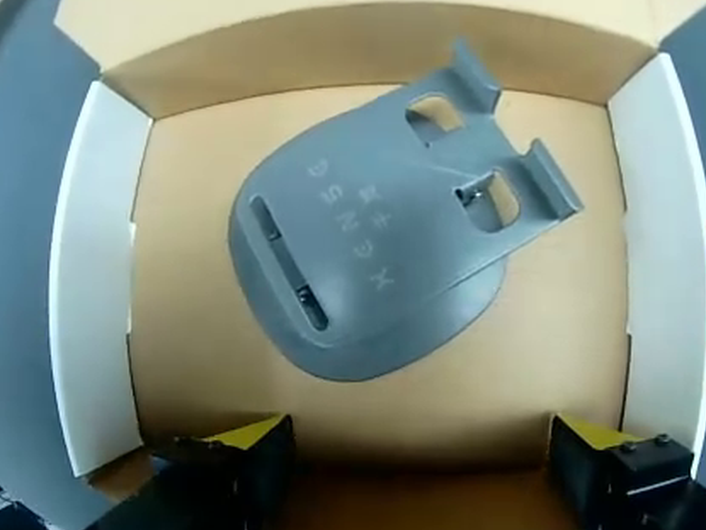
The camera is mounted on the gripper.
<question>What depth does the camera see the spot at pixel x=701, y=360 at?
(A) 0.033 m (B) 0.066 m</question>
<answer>(B) 0.066 m</answer>
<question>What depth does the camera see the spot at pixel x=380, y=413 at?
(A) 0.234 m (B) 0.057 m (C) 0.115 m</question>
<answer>(C) 0.115 m</answer>
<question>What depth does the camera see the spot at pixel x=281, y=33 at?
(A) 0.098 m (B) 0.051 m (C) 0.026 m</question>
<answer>(A) 0.098 m</answer>
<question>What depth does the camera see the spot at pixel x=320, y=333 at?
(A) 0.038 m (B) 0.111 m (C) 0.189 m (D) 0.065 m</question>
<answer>(B) 0.111 m</answer>
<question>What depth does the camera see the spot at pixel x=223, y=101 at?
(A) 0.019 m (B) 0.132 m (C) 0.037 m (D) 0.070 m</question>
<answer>(B) 0.132 m</answer>
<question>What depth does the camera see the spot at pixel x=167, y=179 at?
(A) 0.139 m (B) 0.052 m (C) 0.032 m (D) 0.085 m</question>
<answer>(A) 0.139 m</answer>
